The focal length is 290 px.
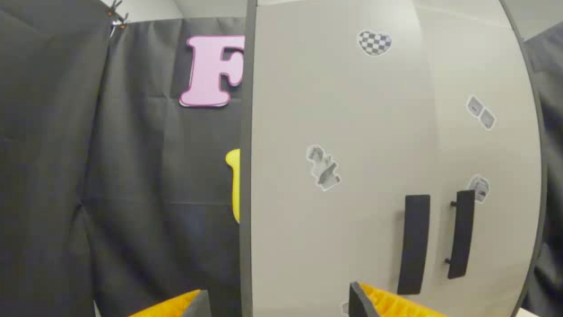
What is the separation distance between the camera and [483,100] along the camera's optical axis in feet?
1.318

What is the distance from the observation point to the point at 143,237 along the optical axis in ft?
2.843

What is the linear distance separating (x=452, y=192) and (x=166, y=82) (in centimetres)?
102.0

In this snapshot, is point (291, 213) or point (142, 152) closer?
point (291, 213)

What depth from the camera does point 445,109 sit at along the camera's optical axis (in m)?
0.405

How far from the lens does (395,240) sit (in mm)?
377

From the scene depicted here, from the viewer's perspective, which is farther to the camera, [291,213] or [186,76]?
[186,76]

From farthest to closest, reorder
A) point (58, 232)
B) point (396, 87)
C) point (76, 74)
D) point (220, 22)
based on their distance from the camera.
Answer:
point (220, 22) → point (76, 74) → point (58, 232) → point (396, 87)

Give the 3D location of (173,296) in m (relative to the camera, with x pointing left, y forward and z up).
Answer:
(0.379, 0.859, -0.561)

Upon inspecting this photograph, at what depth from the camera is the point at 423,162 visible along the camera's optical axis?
0.378 meters

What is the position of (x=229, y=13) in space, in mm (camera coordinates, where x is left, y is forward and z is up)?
(553, 2692, 1774)

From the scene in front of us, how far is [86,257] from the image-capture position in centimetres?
75.9

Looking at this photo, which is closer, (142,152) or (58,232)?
(58,232)

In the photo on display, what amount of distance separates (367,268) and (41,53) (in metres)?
1.106

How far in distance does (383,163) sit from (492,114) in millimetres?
246

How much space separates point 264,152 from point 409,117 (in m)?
0.222

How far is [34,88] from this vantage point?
62.4cm

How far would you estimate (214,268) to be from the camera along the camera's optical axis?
89.5 cm

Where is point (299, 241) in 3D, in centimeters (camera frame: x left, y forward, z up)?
(-2.7, 40.2, -13.7)

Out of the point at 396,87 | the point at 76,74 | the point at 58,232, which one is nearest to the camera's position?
the point at 396,87

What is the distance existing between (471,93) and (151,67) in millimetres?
1076

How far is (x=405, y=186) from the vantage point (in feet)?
1.243

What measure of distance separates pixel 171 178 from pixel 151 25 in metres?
0.773
